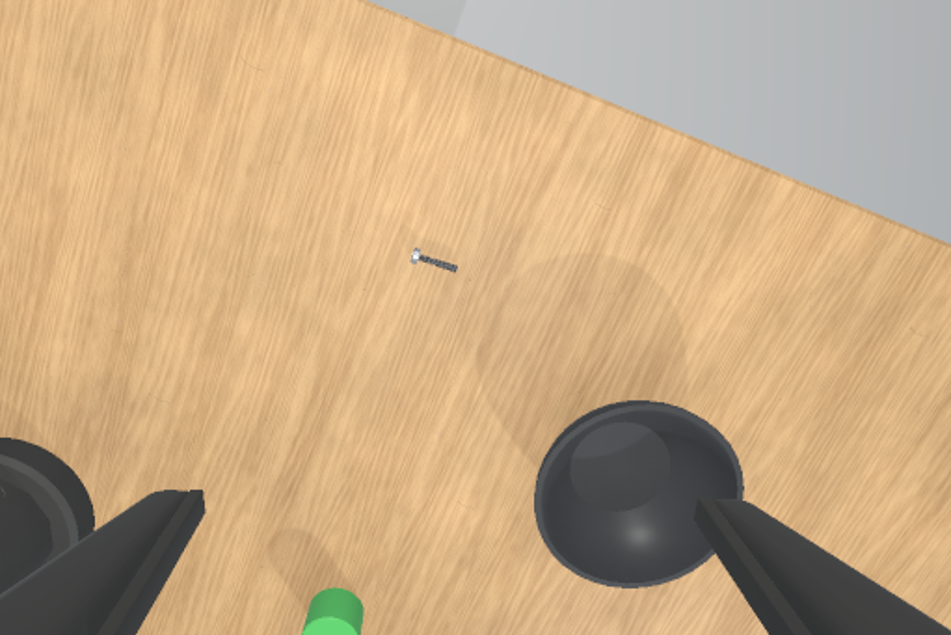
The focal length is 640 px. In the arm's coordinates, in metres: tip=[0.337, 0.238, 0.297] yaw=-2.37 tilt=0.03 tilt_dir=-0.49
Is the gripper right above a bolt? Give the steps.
Bolt: at (432, 261)
Where the gripper would land: (440, 256)
Offset right in the picture ≈ -0.004 m
Offset up in the picture ≈ -0.001 m
Picture right, in the arm's axes = (cos(yaw), sin(yaw)) = (cos(-2.37), sin(-2.37)) = (-0.717, -0.697)
Picture up, in the arm's axes = (-sin(yaw), cos(yaw)) = (0.697, -0.717)
Move = offset right * picture right + offset up * picture up = -0.004 * (-0.717, -0.697) + (-0.001) * (0.697, -0.717) = (0.002, 0.004) m
Goal = tip + move = (0.337, 0.238) + (0.002, 0.004) = (0.339, 0.242) m
Distance to move = sqrt(0.002^2 + 0.004^2) = 0.004 m
Lined up (within 0.02 m)? 0.004 < 0.02, so yes
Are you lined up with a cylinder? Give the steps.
Cylinder: at (334, 626)
Where the gripper would land: (440, 256)
Offset right in the picture ≈ -0.053 m
Offset up in the picture ≈ -0.198 m
Picture right, in the arm's axes = (cos(yaw), sin(yaw)) = (cos(-2.37), sin(-2.37)) = (-0.717, -0.697)
Picture up, in the arm's axes = (-sin(yaw), cos(yaw)) = (0.697, -0.717)
Move = offset right * picture right + offset up * picture up = -0.053 * (-0.717, -0.697) + (-0.198) * (0.697, -0.717) = (-0.100, 0.179) m
Goal = tip + move = (0.337, 0.238) + (-0.100, 0.179) = (0.237, 0.417) m
Distance to move = sqrt((-0.100)^2 + 0.179^2) = 0.205 m
Lined up (within 0.02 m)? 0.205 >= 0.02, so no
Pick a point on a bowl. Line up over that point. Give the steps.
Bowl: at (633, 492)
Where the gripper would land: (440, 256)
Offset right in the picture ≈ 0.106 m
Offset up in the picture ≈ -0.124 m
Picture right, in the arm's axes = (cos(yaw), sin(yaw)) = (cos(-2.37), sin(-2.37)) = (-0.717, -0.697)
Picture up, in the arm's axes = (-sin(yaw), cos(yaw)) = (0.697, -0.717)
Move = offset right * picture right + offset up * picture up = 0.106 * (-0.717, -0.697) + (-0.124) * (0.697, -0.717) = (-0.162, 0.015) m
Goal = tip + move = (0.337, 0.238) + (-0.162, 0.015) = (0.175, 0.253) m
Distance to move = sqrt((-0.162)^2 + 0.015^2) = 0.163 m
Lined up before the move (within 0.02 m)? 0.163 >= 0.02, so no
